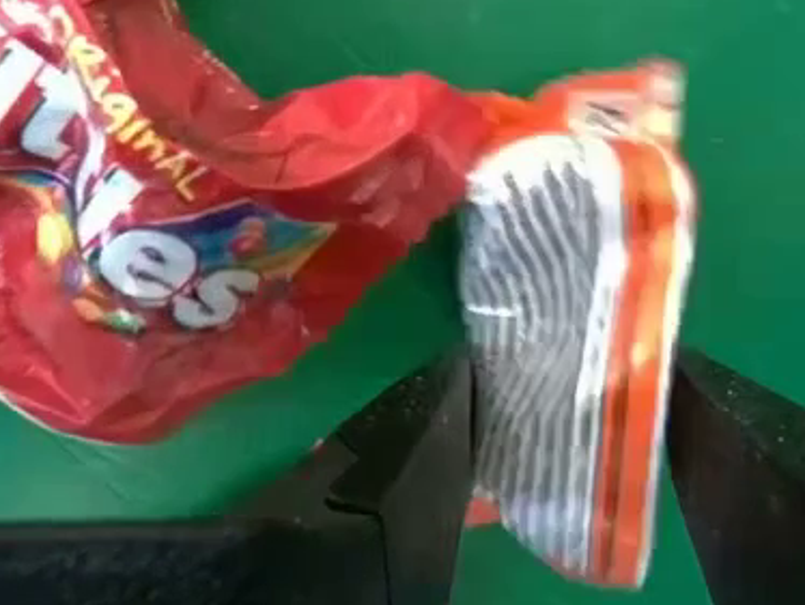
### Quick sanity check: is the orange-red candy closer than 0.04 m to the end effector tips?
yes

